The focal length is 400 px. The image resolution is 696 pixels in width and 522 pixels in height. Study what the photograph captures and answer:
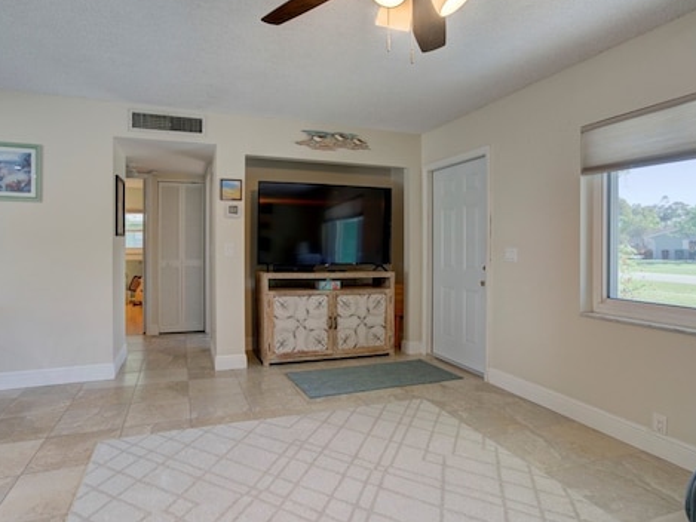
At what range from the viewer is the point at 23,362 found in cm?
309

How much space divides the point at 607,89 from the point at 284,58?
2.02 m

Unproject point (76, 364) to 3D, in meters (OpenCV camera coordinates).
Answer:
(-2.30, 0.87, 3.24)

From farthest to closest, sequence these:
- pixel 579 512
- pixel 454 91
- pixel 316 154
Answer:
pixel 316 154
pixel 454 91
pixel 579 512

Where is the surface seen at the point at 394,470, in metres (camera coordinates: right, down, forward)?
(0.22, 1.06, 2.07)

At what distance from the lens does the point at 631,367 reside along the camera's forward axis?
2461mm

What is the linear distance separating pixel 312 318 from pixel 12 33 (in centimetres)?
305

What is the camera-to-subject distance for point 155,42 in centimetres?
223

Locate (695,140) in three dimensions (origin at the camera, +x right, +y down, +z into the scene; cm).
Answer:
(175, -62, 211)

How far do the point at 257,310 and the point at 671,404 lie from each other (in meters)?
3.38

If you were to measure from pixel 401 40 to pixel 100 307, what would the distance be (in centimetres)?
313

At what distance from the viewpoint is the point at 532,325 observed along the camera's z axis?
123 inches

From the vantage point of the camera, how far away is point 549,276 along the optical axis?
2.96m

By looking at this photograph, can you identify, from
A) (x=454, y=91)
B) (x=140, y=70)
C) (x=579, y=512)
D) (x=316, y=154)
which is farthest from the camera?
(x=316, y=154)

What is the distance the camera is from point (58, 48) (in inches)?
89.0

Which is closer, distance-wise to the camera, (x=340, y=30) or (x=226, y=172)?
(x=340, y=30)

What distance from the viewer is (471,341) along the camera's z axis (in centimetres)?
381

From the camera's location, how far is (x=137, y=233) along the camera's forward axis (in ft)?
27.6

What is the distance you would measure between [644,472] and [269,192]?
3.37 metres

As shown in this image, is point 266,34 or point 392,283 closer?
point 266,34

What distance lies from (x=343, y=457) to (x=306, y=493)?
0.36 m

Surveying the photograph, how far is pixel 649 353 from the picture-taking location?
2.37 m

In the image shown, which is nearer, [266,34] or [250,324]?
[266,34]
